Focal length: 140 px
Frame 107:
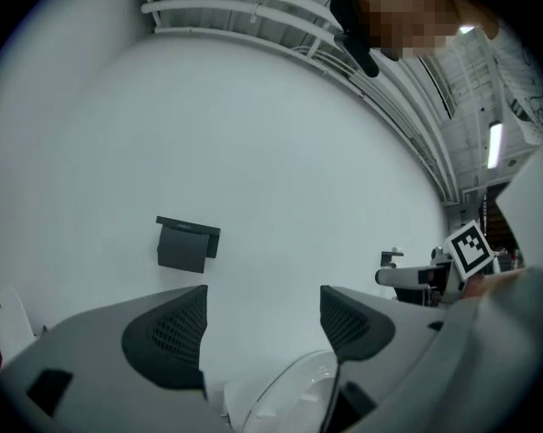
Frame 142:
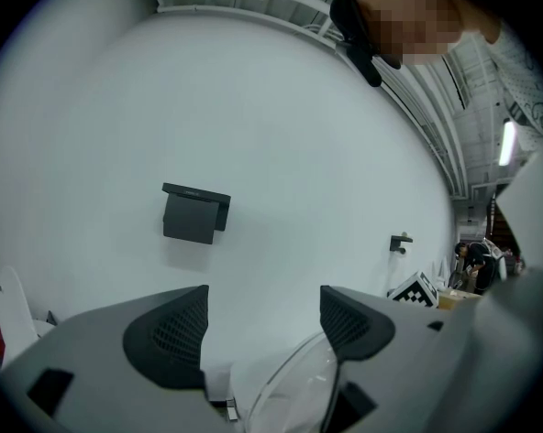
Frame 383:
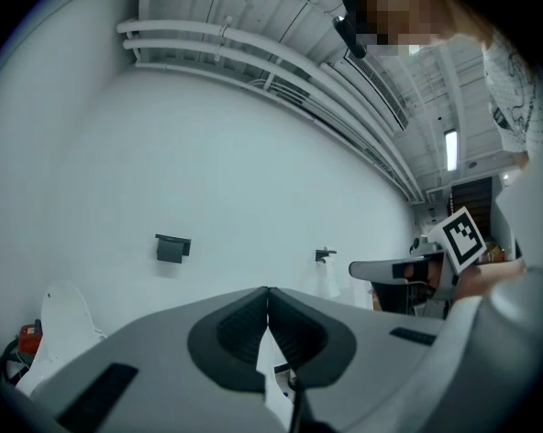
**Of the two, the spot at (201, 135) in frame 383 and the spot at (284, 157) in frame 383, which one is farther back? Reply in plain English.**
Of the spot at (201, 135) in frame 383 and the spot at (284, 157) in frame 383, the more distant from the viewpoint is the spot at (284, 157) in frame 383.

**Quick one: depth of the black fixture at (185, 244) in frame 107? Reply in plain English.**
The black fixture at (185, 244) in frame 107 lies at roughly 31.1 centimetres from the camera.

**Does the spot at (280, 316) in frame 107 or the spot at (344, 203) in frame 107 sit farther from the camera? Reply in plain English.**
Of the spot at (280, 316) in frame 107 and the spot at (344, 203) in frame 107, the camera is farther from the spot at (344, 203) in frame 107.

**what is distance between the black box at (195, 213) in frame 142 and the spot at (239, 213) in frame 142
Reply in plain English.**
The segment joining the black box at (195, 213) in frame 142 and the spot at (239, 213) in frame 142 has a length of 15.3 centimetres.

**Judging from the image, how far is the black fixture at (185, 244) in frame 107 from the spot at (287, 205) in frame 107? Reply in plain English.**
Measured in 3D, the distance from the black fixture at (185, 244) in frame 107 to the spot at (287, 205) in frame 107 is 38.3 centimetres.

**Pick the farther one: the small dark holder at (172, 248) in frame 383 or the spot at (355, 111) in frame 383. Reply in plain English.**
Measured from the camera, the farther of the small dark holder at (172, 248) in frame 383 and the spot at (355, 111) in frame 383 is the spot at (355, 111) in frame 383.

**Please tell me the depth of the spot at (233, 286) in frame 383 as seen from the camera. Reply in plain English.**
The spot at (233, 286) in frame 383 is at a depth of 77.8 centimetres.

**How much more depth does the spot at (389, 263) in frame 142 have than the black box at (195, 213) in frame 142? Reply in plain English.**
Compared with the black box at (195, 213) in frame 142, the spot at (389, 263) in frame 142 is farther from the lens by 41.6 centimetres.

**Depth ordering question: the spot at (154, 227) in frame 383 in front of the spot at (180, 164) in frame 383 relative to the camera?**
Yes.

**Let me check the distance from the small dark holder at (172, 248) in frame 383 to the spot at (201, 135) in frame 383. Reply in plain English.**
The Euclidean distance from the small dark holder at (172, 248) in frame 383 to the spot at (201, 135) in frame 383 measures 77.5 centimetres.

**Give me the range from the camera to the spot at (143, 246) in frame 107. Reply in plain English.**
The spot at (143, 246) in frame 107 is at a depth of 34.1 centimetres.

